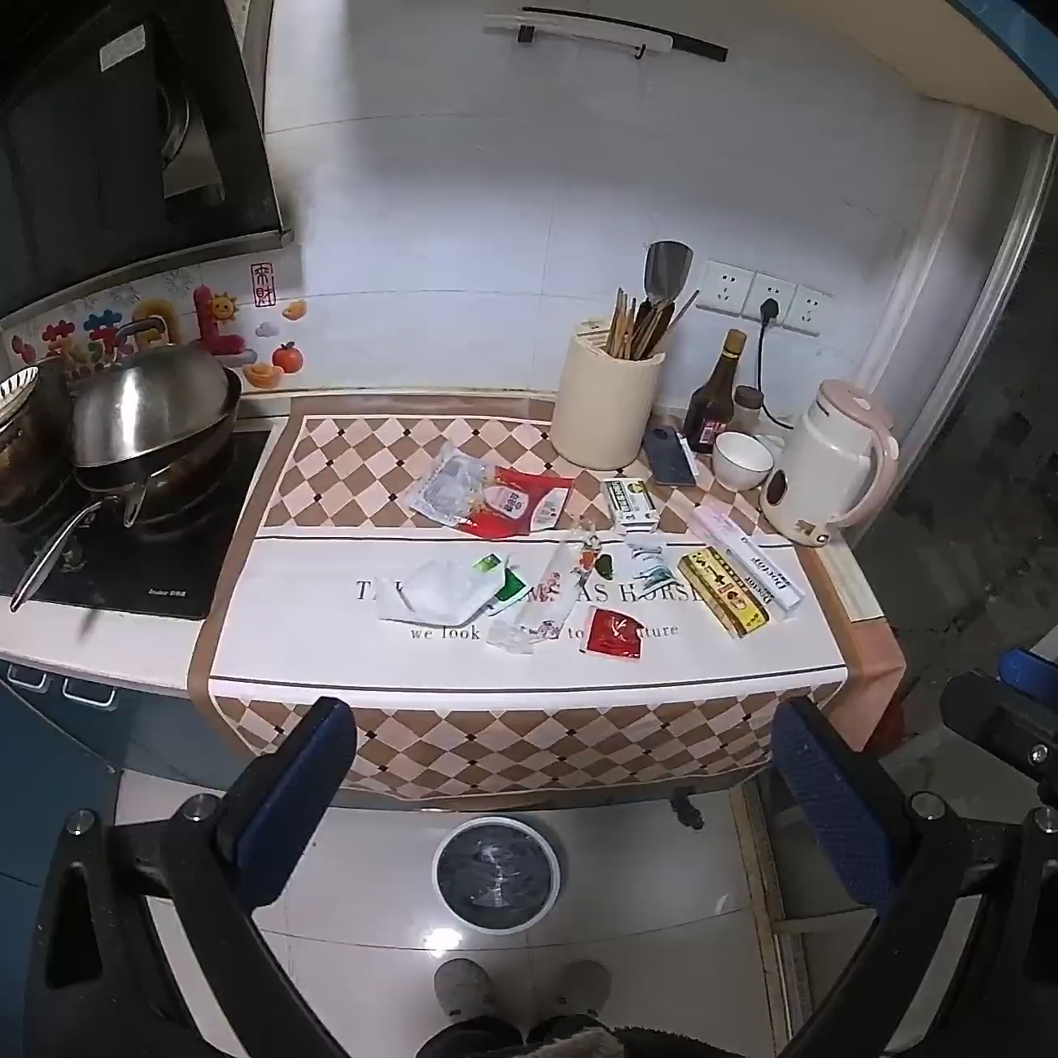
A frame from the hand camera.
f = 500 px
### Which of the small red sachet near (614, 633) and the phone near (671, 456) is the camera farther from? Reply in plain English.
Given the small red sachet near (614, 633) and the phone near (671, 456), the farther one from the lens is the phone.

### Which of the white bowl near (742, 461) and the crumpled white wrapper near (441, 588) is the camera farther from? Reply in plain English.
Given the white bowl near (742, 461) and the crumpled white wrapper near (441, 588), the farther one from the lens is the white bowl.

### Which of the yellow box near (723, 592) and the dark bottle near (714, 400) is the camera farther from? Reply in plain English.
Given the yellow box near (723, 592) and the dark bottle near (714, 400), the farther one from the lens is the dark bottle.

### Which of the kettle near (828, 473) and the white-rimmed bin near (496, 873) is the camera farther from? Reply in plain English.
Given the kettle near (828, 473) and the white-rimmed bin near (496, 873), the farther one from the lens is the white-rimmed bin.

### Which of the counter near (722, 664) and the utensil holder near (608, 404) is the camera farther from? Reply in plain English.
Given the counter near (722, 664) and the utensil holder near (608, 404), the farther one from the lens is the utensil holder.

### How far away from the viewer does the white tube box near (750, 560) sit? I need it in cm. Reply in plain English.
Relative to the camera, the white tube box near (750, 560) sits at a depth of 68.4 cm.

